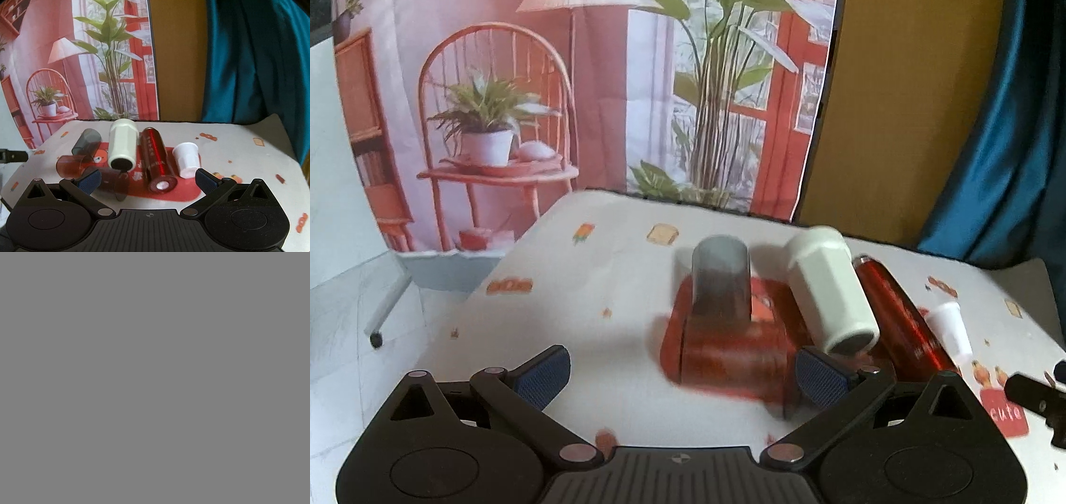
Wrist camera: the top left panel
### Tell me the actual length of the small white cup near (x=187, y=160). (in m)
About 0.085m, I think.

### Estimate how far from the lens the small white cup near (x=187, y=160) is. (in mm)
Around 309mm.

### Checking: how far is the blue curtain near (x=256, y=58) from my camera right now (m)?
Maybe 0.280m.

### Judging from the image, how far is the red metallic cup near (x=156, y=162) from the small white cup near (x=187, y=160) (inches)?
They're about 2.7in apart.

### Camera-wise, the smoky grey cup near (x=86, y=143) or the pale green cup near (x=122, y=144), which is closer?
The pale green cup sits closer.

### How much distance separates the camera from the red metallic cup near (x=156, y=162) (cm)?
The camera is 30.4cm from the red metallic cup near (x=156, y=162).

